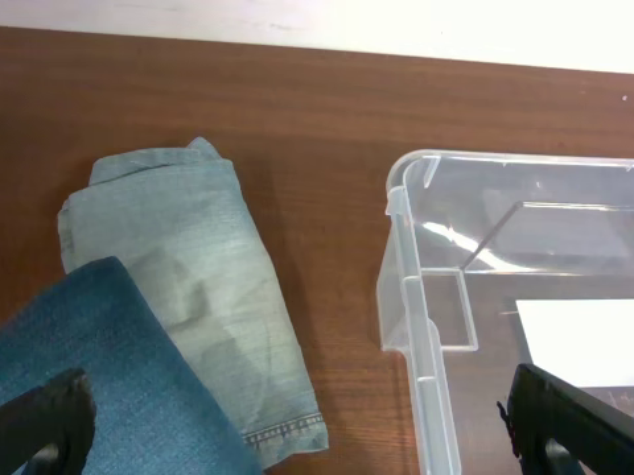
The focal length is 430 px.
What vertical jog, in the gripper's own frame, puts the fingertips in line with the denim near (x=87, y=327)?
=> Move 76 mm down.
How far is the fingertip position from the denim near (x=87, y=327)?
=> It's 185 mm.
